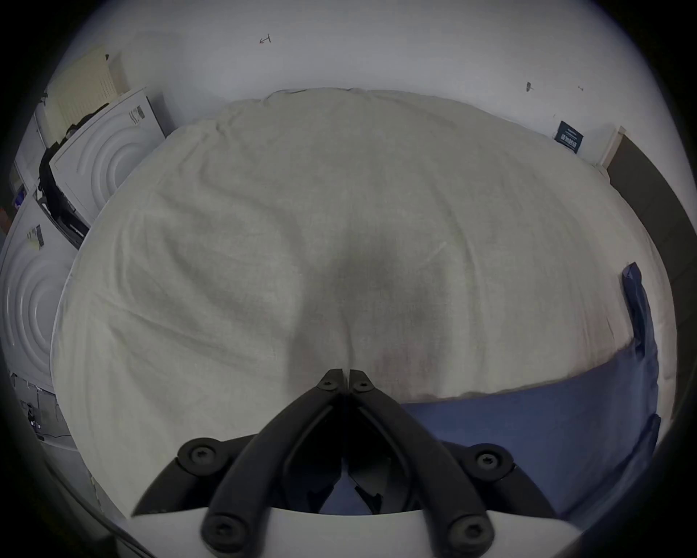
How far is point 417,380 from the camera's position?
0.118 metres

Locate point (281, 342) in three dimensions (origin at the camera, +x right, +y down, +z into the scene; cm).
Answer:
(-4.6, 4.2, 13.3)

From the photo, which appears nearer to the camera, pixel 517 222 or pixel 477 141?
pixel 517 222

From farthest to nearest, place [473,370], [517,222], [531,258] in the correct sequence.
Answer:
[517,222], [531,258], [473,370]

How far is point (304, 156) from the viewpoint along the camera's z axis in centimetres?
24.0

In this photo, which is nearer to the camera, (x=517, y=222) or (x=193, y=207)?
(x=517, y=222)

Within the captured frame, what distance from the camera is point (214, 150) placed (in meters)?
0.293

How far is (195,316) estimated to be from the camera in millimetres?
142

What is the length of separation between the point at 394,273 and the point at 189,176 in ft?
1.192

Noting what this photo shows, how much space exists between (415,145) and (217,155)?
33.6 centimetres

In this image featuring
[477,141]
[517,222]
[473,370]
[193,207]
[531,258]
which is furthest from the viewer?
[477,141]

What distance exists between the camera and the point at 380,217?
18.0 cm

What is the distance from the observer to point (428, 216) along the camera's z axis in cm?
18.1

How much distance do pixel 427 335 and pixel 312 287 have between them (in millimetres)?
89

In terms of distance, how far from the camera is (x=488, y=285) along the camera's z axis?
14.6 cm

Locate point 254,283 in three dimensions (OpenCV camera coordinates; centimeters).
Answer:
(-7.5, 0.3, 15.3)

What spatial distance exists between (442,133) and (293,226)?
1.059 ft

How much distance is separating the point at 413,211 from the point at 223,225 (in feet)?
0.631

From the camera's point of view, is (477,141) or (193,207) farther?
(477,141)

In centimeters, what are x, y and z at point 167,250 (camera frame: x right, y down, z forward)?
(-20.9, -3.4, 17.7)

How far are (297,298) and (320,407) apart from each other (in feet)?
0.288

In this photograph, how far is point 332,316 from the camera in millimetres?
140

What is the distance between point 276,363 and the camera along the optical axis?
12.6 cm
